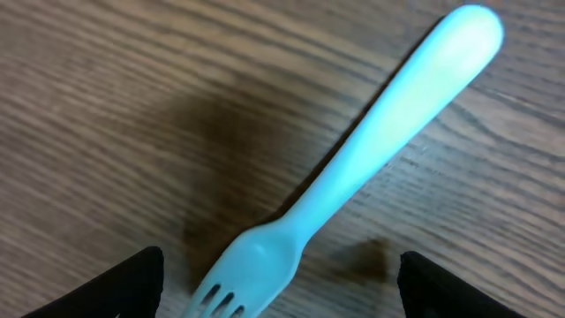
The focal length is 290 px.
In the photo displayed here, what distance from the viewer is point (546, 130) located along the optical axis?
0.10m

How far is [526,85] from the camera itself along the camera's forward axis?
0.341 feet

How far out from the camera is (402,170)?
10.6 centimetres

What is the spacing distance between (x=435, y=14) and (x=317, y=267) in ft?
0.34

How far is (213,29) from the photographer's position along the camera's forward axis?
0.11 metres

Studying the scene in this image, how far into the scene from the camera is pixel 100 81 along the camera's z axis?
11.2 cm

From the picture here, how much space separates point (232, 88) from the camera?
0.358ft

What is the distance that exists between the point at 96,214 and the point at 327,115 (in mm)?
98

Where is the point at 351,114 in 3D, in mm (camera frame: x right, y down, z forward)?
(25, -17, 107)

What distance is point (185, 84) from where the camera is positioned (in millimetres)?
110

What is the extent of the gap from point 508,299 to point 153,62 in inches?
6.36

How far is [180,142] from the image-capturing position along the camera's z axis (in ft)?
0.36

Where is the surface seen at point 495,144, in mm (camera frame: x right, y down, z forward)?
(78, -6, 105)

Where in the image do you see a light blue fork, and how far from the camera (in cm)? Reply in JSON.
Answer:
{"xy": [354, 177], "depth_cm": 10.1}

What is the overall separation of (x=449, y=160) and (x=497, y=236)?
0.03 m
